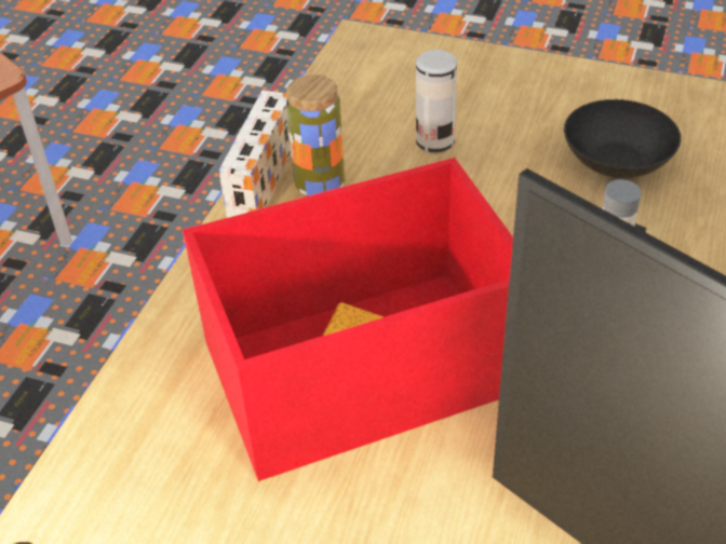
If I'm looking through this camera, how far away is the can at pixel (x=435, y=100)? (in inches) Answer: 52.8 in
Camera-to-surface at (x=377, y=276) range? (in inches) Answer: 46.9 in
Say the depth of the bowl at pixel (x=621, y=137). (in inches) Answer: 55.4 in
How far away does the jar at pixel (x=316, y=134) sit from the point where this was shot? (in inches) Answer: 50.0 in
